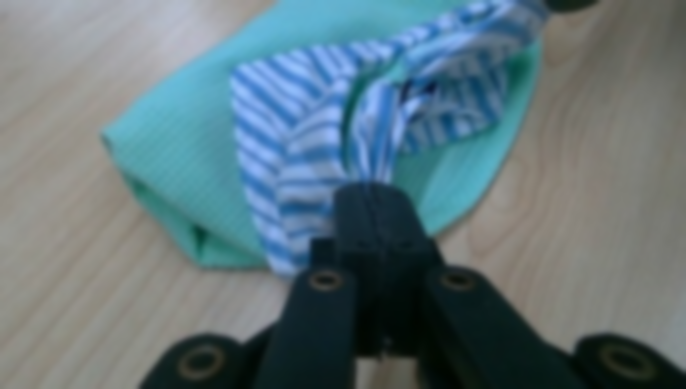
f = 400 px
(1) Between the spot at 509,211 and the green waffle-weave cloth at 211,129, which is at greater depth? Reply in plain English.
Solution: The spot at 509,211 is farther.
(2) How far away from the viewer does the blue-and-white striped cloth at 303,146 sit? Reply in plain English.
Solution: Close to 4.8 inches.
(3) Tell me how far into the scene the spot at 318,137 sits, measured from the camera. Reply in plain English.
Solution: 4.7 inches or so.
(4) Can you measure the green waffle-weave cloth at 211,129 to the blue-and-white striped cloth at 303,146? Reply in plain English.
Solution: ~1.2 inches
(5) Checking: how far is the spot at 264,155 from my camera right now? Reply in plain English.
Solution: Close to 5.1 inches.
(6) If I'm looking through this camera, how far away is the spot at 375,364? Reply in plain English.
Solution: 4.9 inches, roughly.
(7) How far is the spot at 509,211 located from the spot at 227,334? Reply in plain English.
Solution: Straight line: 4.3 inches.
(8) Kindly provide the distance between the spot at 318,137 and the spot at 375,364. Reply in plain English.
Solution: Just about 2.9 inches.
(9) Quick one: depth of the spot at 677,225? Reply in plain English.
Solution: The camera is 5.6 inches from the spot at 677,225.
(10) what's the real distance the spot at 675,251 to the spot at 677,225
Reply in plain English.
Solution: Close to 0.4 inches.
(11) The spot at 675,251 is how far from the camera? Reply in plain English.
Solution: The depth is 5.5 inches.
